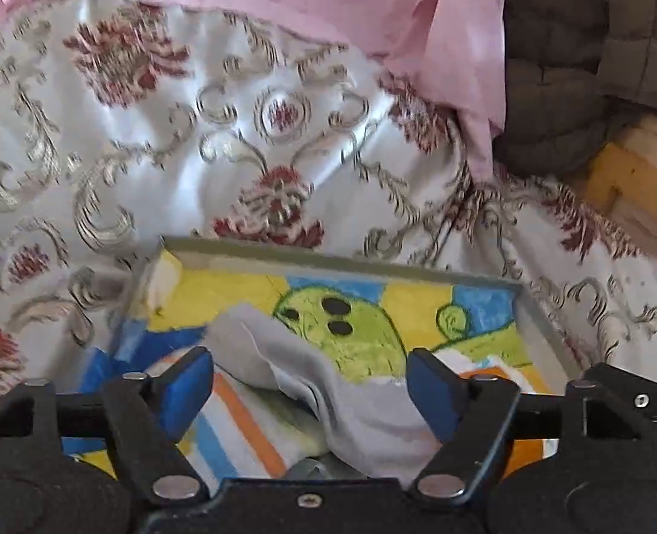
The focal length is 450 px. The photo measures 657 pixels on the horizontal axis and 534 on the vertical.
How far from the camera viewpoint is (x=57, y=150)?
0.35 meters

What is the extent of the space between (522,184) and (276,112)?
37.8 centimetres

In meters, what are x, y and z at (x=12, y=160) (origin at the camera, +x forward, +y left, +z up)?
(0.326, 0.283, 0.094)

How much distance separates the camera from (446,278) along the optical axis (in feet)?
1.39

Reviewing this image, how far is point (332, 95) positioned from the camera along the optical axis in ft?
1.61

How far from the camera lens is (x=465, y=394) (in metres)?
0.10

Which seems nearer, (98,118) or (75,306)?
(75,306)

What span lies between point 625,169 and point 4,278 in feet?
2.44

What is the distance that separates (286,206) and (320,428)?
250 millimetres

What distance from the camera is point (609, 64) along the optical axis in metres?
0.48

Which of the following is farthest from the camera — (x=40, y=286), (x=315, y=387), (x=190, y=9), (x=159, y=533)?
(x=190, y=9)

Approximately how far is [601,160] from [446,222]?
0.981 ft

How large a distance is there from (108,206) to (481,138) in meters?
0.48

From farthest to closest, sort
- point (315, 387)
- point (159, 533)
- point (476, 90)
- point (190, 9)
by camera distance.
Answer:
point (476, 90) > point (190, 9) > point (315, 387) > point (159, 533)

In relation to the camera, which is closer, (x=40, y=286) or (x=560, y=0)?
(x=40, y=286)

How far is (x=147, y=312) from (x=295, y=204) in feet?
0.58

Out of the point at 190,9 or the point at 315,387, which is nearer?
the point at 315,387

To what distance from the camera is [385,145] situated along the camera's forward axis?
50.0 centimetres

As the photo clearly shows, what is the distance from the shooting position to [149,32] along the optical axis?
45.6cm

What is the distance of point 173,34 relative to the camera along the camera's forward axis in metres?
0.47

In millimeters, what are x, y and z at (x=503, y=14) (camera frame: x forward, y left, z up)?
(579, -274, 384)

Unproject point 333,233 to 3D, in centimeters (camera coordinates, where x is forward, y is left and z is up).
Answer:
(44.1, -0.5, 3.3)

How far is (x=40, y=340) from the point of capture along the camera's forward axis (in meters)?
0.26
